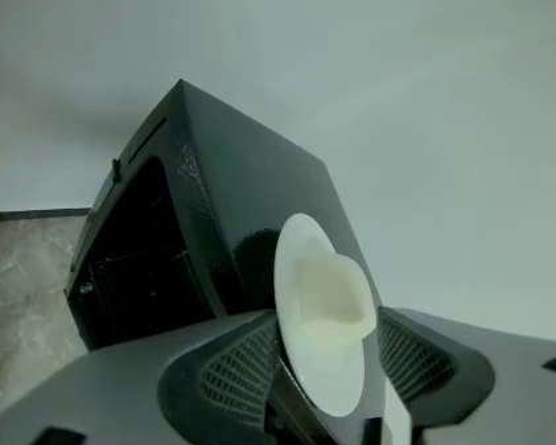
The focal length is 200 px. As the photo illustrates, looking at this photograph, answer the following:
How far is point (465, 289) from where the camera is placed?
0.405 m

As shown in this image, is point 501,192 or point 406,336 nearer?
point 406,336

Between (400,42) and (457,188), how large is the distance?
1.485ft

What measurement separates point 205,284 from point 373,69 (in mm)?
622

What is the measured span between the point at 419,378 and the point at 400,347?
1.8cm

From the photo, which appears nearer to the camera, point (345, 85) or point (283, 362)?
point (283, 362)

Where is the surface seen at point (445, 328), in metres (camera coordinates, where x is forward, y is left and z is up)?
(0.060, -0.068, -0.047)

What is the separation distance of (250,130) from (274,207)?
0.081m

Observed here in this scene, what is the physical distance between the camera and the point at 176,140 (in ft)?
0.405

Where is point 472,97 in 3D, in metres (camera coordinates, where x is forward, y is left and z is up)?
(0.316, -0.508, 0.351)

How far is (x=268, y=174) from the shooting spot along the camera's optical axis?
183 mm

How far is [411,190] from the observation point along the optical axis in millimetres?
441

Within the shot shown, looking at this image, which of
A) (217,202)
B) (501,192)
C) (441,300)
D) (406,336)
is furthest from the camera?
(441,300)

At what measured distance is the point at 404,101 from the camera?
1.330ft

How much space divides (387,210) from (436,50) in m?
0.504

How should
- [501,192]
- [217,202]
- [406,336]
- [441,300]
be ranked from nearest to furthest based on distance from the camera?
[406,336]
[217,202]
[501,192]
[441,300]

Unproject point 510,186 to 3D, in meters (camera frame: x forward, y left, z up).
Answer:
(0.306, -0.622, 0.093)

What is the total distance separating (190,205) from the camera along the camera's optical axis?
0.121 metres

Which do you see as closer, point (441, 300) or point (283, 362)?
point (283, 362)

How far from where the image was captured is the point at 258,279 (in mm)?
138

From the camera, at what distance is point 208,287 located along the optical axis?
12.6cm

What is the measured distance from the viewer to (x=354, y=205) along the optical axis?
1.671 feet

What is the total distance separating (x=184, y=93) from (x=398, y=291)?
625 millimetres
